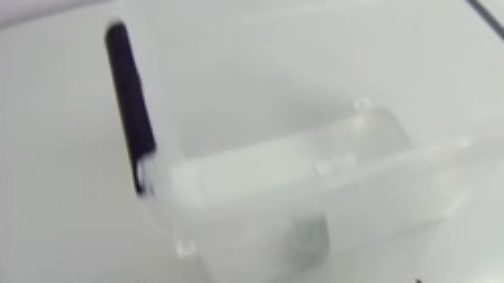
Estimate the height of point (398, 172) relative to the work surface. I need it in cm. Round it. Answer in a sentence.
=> Its height is 17 cm.
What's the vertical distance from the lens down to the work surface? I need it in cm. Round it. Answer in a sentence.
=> It's 35 cm up.
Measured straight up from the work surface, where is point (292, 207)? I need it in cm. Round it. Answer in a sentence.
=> It's 17 cm up.
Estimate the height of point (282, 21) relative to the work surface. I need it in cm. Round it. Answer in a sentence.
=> Its height is 13 cm.
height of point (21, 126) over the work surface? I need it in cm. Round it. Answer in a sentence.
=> It's 0 cm up.
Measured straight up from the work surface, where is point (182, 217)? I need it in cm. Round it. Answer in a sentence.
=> It's 18 cm up.
